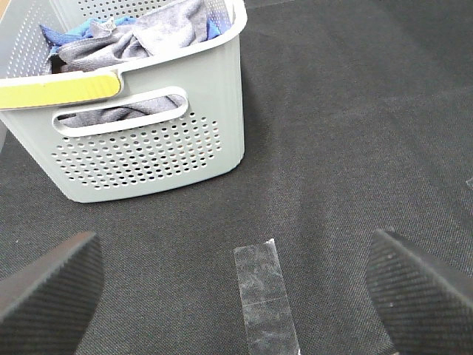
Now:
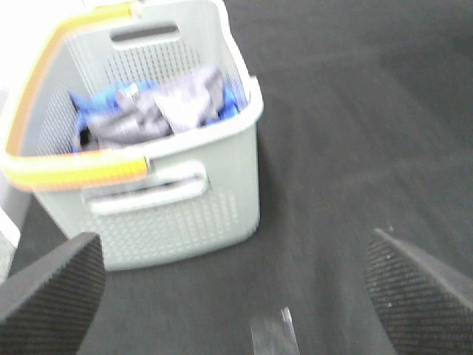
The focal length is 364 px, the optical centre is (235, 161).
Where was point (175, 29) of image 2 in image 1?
out of view
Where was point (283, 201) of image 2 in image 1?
[269, 137]
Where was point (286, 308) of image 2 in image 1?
[271, 238]
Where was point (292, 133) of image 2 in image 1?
[280, 70]
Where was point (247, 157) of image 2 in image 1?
[229, 77]
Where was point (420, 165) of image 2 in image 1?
[411, 100]
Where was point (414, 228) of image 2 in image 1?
[402, 160]
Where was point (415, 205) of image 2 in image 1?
[404, 138]
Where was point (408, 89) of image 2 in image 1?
[402, 26]
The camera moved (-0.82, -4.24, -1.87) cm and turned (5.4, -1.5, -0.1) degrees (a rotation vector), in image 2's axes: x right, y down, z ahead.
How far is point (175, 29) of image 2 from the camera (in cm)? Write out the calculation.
Same point in image 1: out of view, so can't triangulate
Depth ≈ 62.9 cm
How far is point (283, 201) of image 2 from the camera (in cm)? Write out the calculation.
Same point in image 1: (269, 137)
Lens distortion: small
With the camera's turn undone = (269, 137) rotated by (-5.4, 1.5, 0.1) degrees = (279, 171)
Disparity in y = 171 - 201 = -30 px
Pixels from centre = 171 - 161 = 10 px
Depth = (focal length × move down - pixels from centre × move ahead) / disparity = (364 × (-4.24) - 10 × (-1.87)) / (-30) = (-1543.36 - (-18.7)) / (-30) = -1524.66 / (-30) = 50.8 cm
